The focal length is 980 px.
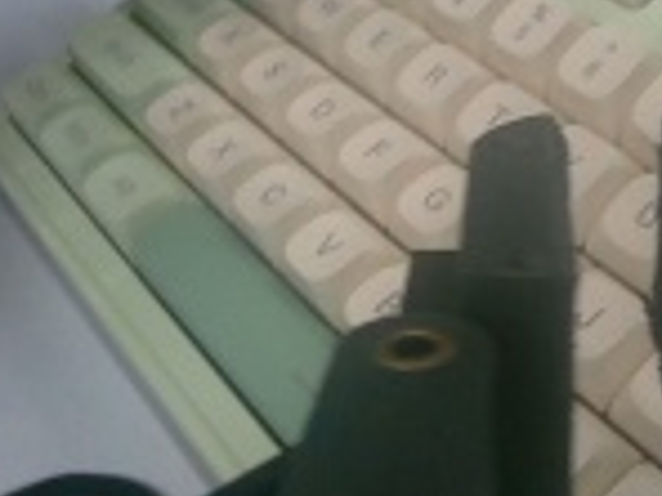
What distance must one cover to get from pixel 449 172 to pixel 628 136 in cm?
3.2

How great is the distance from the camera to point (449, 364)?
0.072m

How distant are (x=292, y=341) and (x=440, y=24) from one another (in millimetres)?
73

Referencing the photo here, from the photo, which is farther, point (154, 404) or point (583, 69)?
point (154, 404)

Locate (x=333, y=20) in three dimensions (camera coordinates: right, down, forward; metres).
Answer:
(0.001, -0.049, 0.210)

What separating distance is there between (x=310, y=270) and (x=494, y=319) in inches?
3.76

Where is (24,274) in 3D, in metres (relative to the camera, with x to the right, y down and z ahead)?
(-0.069, 0.006, 0.248)

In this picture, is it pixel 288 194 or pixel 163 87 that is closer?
pixel 288 194

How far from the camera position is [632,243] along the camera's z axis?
14.8cm

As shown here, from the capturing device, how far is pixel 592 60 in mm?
168

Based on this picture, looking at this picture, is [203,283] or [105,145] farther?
[105,145]

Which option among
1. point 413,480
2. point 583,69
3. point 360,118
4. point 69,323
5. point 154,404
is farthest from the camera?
point 69,323

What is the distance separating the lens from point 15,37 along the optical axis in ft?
1.023

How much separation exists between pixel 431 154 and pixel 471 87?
0.015 m

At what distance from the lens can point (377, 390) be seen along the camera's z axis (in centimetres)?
7.1

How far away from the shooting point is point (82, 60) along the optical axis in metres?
0.237

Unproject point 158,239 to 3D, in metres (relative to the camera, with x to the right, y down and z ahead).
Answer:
(-0.031, -0.002, 0.196)

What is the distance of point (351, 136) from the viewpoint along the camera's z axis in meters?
0.188

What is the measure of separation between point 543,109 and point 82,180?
0.098 meters

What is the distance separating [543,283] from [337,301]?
9.1 cm

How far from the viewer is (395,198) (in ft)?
0.572

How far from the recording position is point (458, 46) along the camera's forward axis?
19.4cm

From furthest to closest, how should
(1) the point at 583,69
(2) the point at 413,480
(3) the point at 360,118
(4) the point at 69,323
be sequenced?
1. (4) the point at 69,323
2. (3) the point at 360,118
3. (1) the point at 583,69
4. (2) the point at 413,480
